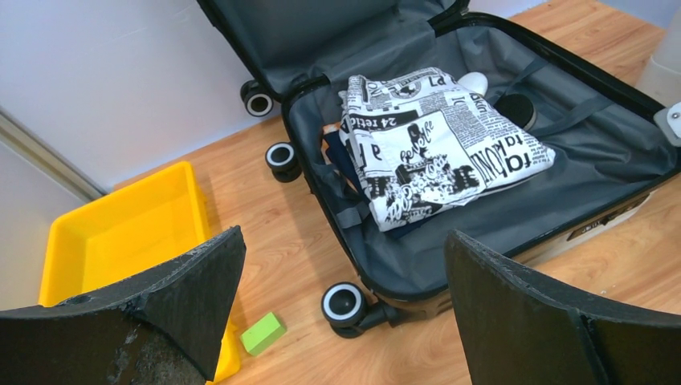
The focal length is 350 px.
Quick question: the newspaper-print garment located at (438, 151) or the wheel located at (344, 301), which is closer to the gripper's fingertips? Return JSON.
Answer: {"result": "wheel"}
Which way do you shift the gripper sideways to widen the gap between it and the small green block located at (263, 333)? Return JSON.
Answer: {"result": "right"}
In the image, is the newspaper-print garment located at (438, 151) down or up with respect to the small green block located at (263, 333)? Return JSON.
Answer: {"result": "up"}
